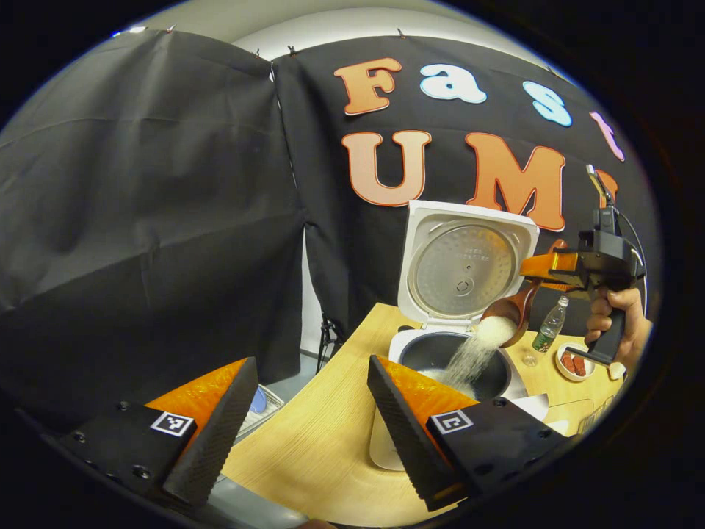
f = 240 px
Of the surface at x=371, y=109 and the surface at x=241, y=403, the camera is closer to the surface at x=241, y=403.
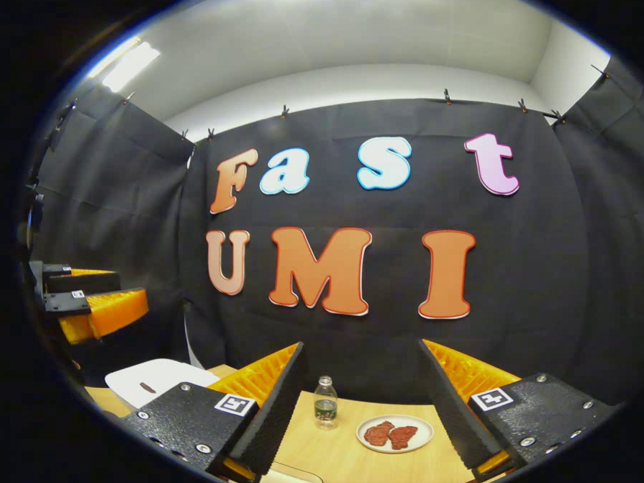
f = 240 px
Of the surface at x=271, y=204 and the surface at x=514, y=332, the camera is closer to the surface at x=514, y=332.
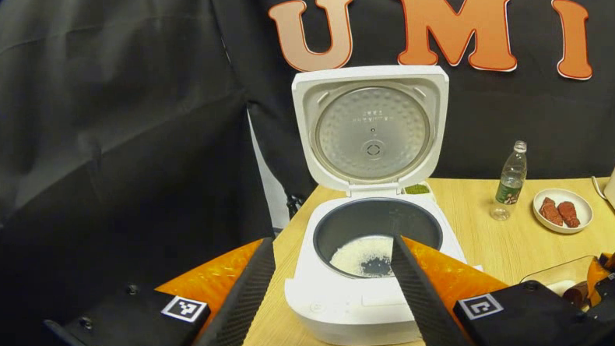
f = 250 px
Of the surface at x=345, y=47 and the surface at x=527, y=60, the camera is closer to the surface at x=527, y=60.
